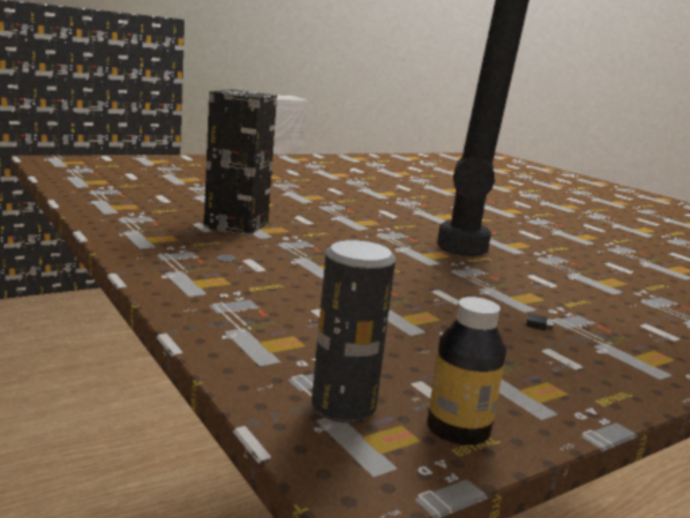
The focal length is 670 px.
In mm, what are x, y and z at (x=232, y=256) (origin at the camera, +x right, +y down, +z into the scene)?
(-145, -3, 860)

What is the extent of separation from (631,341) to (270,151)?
1.798 ft

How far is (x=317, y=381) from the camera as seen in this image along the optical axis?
520mm

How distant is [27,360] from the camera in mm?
2397

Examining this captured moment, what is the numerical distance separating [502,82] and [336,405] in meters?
0.578

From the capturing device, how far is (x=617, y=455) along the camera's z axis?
0.540 m

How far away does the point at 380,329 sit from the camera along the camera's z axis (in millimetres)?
501

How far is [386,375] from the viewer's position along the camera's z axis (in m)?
0.601

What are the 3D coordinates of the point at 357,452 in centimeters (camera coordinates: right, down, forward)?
(0.9, 14.0, 48.5)

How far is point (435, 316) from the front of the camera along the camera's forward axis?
0.745m

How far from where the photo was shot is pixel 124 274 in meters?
0.769

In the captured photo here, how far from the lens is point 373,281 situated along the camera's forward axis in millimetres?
482

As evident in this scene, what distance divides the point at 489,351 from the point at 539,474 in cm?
9.4

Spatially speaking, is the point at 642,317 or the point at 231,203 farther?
the point at 231,203

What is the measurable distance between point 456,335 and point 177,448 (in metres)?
1.690
